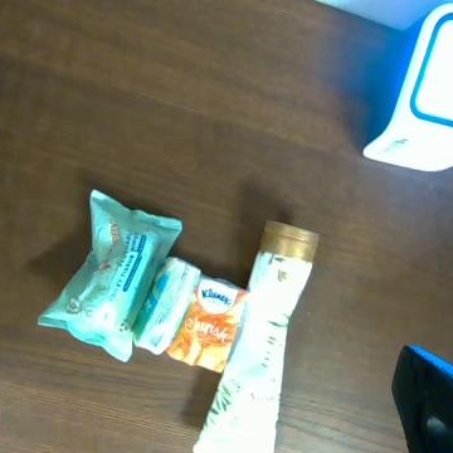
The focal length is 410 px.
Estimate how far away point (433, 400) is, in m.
0.080
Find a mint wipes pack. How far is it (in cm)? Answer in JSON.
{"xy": [95, 308], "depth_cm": 31.9}
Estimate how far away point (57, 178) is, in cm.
36.6
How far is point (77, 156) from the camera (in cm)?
37.0
